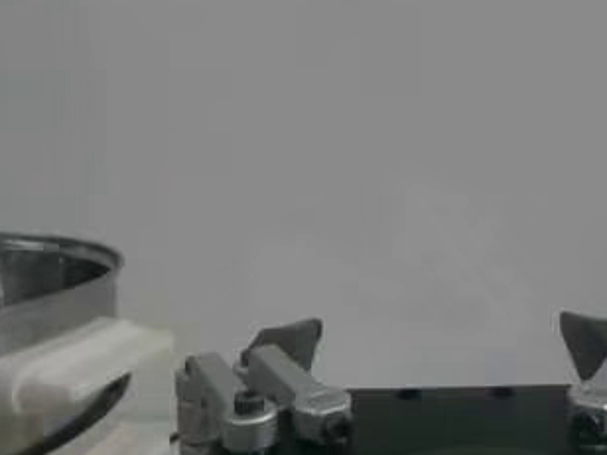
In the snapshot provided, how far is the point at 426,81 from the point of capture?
0.631 metres

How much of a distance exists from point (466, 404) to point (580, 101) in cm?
51.7

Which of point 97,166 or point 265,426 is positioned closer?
point 265,426

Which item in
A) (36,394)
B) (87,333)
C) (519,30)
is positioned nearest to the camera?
(36,394)

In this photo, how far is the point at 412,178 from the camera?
2.132ft

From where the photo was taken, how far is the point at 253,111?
67.8cm

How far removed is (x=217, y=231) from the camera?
707 mm

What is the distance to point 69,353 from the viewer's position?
334 mm

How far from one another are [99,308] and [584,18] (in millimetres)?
493

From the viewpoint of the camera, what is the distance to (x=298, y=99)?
2.182ft

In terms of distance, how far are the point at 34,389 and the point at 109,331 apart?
0.212ft

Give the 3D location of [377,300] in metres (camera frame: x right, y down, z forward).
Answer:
(0.078, 0.075, 0.677)

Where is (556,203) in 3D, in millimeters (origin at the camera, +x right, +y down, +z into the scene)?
(253, -23, 617)

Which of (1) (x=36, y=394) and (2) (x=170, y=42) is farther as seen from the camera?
(2) (x=170, y=42)

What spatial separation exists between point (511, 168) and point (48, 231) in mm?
490

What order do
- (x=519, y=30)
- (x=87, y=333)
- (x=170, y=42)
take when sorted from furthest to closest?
1. (x=170, y=42)
2. (x=519, y=30)
3. (x=87, y=333)

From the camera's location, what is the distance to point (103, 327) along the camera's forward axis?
0.369 metres

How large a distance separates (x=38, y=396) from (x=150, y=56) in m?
0.459

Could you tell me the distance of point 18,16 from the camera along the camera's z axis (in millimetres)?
715

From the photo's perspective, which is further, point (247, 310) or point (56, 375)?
point (247, 310)

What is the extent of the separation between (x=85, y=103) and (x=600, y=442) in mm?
665

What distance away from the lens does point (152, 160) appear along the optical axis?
70.9cm

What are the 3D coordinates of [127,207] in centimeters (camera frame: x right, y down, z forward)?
(-17.9, -2.2, 72.4)
